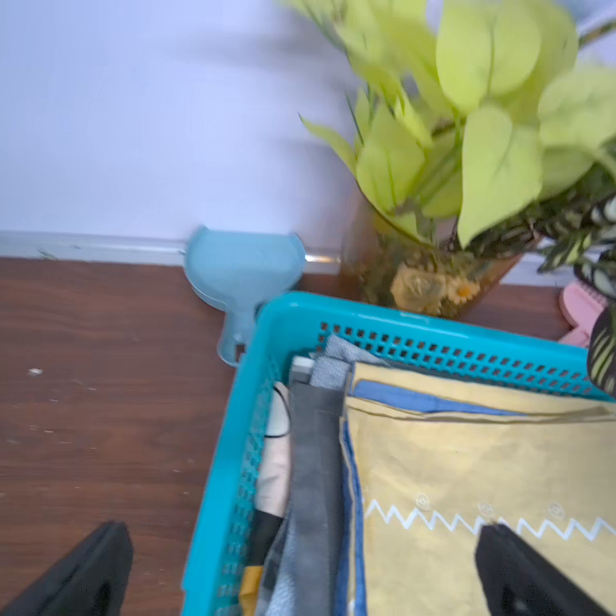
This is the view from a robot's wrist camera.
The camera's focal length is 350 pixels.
does the gripper need to shift right to line up with the basket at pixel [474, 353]
Answer:
Yes.
How far forward of the tool tip is the basket, along the tool axis? I need it in m. A rough figure will do.
Answer:
0.19 meters.
